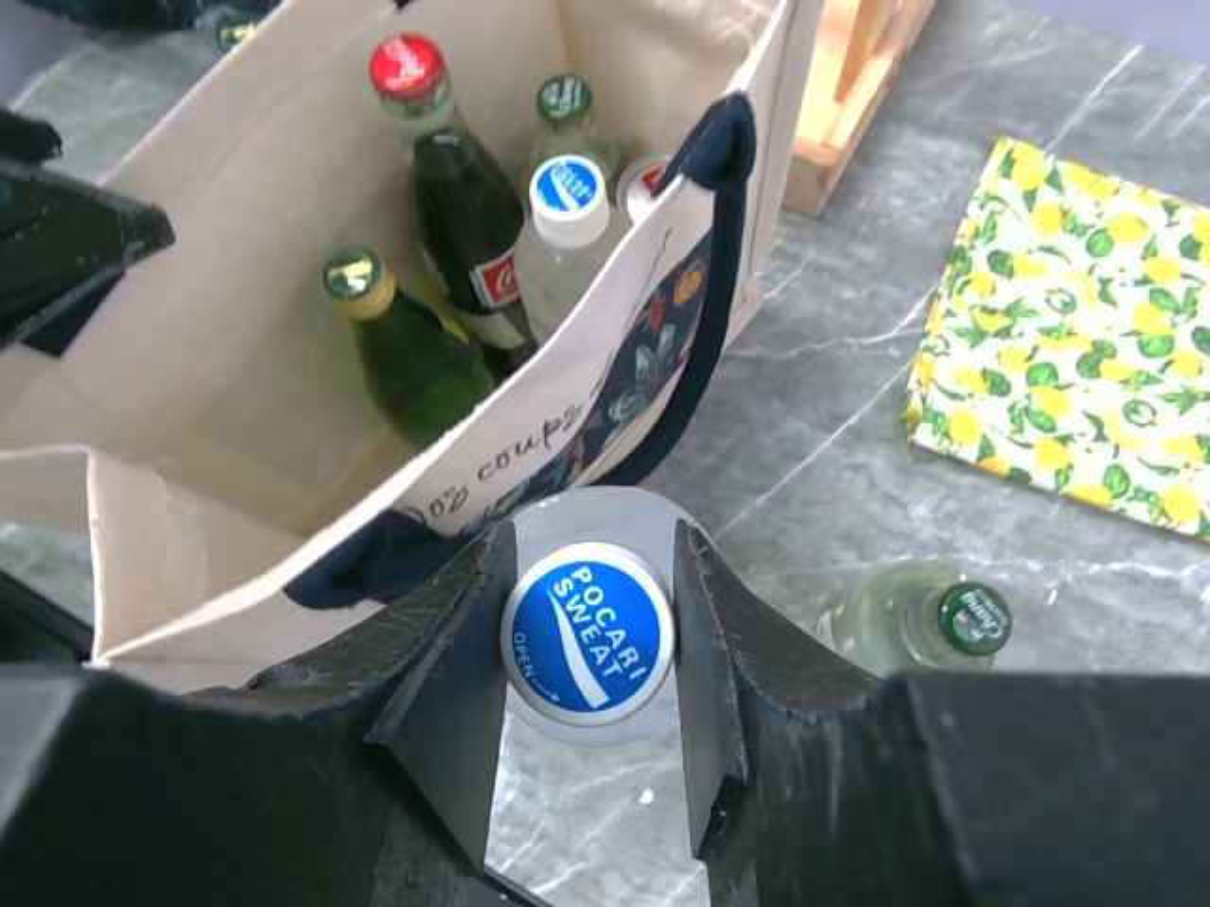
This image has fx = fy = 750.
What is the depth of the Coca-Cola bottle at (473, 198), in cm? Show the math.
Real size ≈ 4.5 cm
Opposite edges: (416, 216), (510, 188)
Size in pixels = √((510 − 416)² + (216 − 188)²) = 98 px
Depth = focal length × real size ÷ size in pixels = 750 × 4.5 ÷ 98 = 34.4 cm
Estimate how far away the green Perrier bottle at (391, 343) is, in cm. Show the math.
Real size ≈ 4.7 cm
Opposite edges: (363, 372), (428, 307)
Size in pixels = √((428 − 363)² + (372 − 307)²) = 92 px
Depth = focal length × real size ÷ size in pixels = 750 × 4.7 ÷ 92 = 38.3 cm
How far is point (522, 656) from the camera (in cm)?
12.3
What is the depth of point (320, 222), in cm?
34.8
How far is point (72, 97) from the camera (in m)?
0.596
